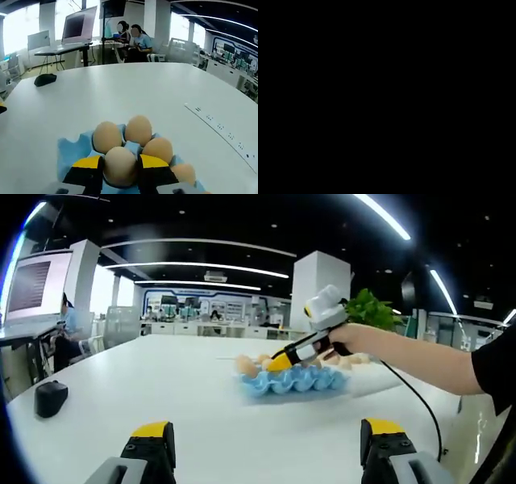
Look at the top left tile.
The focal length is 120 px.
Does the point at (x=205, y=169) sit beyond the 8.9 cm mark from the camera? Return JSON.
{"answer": true}
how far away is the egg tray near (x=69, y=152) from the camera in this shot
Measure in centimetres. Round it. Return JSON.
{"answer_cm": 13}
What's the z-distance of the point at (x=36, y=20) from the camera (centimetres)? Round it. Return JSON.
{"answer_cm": 252}
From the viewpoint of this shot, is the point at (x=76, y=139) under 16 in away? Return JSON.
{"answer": true}
